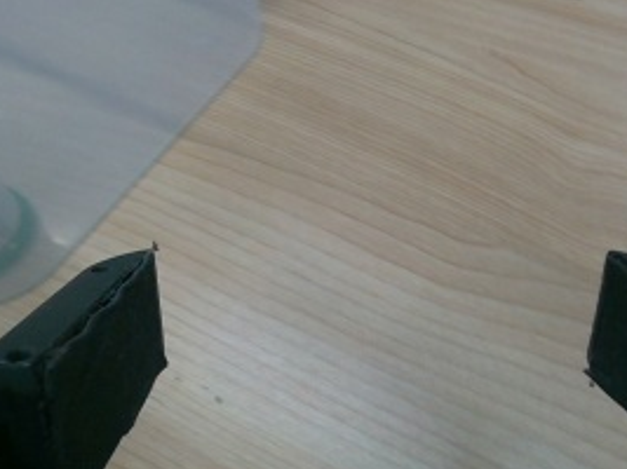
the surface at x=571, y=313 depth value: 158mm
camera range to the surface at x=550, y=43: 225mm
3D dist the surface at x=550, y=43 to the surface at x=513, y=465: 181mm
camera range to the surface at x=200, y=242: 178mm
